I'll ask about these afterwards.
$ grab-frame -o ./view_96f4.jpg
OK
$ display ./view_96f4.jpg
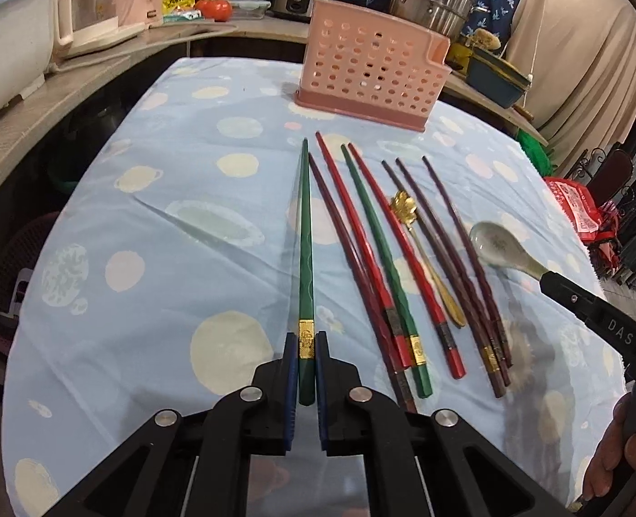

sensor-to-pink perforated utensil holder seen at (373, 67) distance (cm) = 27.3
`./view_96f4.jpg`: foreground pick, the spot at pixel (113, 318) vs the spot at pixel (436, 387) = spot at pixel (113, 318)
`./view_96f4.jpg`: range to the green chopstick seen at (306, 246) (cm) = 17.7
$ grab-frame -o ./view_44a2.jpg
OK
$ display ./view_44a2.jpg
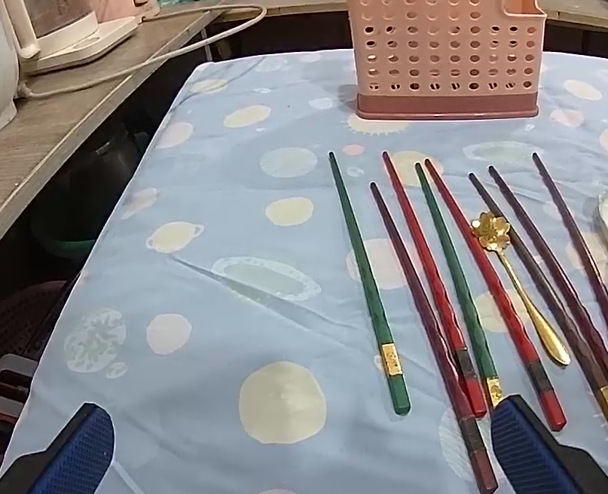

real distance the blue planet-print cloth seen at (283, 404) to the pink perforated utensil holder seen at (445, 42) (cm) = 33.3
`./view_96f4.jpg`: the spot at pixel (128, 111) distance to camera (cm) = 44.1
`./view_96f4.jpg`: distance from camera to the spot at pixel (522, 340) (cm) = 18.3
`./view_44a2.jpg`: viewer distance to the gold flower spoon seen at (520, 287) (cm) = 26.3
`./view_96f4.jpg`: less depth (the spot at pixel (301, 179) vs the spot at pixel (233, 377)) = spot at pixel (233, 377)
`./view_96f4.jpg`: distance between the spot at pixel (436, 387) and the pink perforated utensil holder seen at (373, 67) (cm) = 33.1
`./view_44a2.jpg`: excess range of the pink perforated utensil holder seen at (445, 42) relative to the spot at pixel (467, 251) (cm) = 8.3
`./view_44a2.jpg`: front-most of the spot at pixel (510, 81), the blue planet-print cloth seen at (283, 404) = blue planet-print cloth seen at (283, 404)
